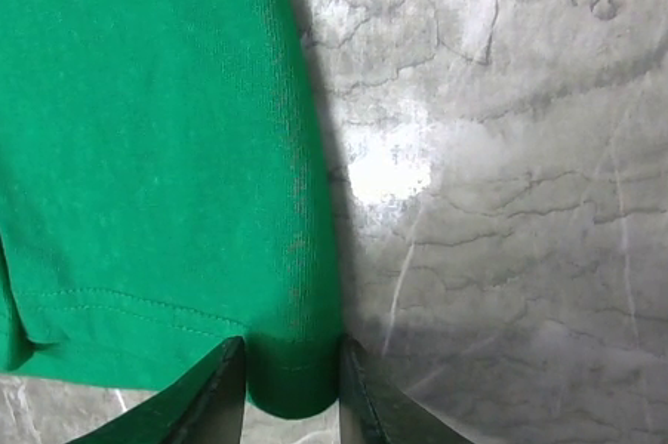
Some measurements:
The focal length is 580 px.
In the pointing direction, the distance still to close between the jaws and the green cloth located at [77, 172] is 0.050 meters.
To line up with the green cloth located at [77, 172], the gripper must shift left.
